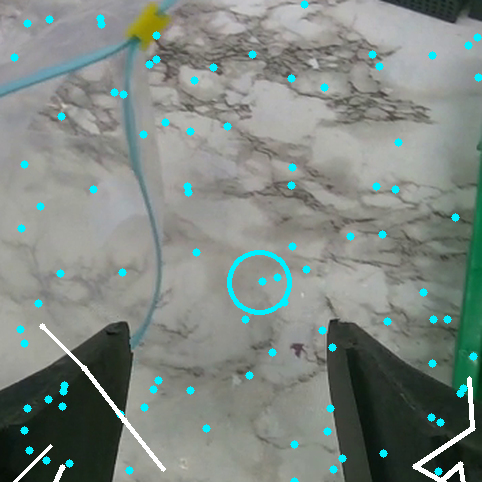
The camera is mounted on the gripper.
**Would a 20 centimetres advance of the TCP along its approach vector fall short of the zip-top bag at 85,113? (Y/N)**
Y.

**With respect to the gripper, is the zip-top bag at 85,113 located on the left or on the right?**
Left.

